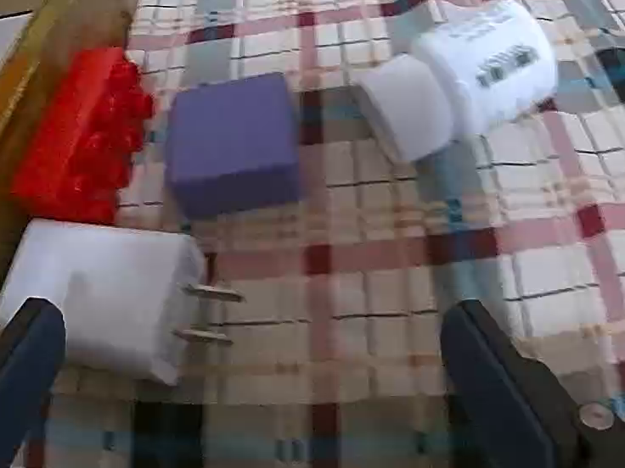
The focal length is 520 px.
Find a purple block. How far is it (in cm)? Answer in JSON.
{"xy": [233, 156], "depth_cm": 15.0}
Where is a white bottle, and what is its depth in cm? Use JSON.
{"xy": [468, 76], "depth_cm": 13.2}
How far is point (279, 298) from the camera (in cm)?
14.0
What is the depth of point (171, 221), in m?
0.164
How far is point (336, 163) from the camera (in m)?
0.163
